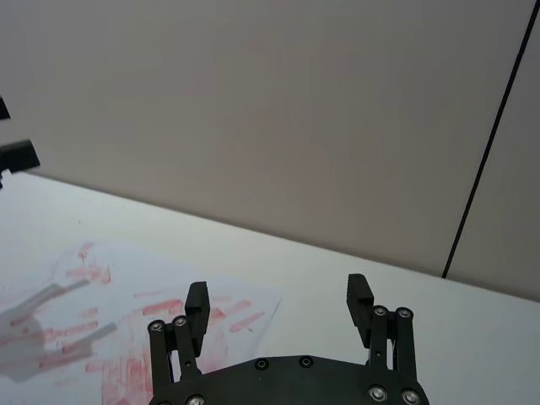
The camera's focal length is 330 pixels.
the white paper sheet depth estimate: 32.2 centimetres
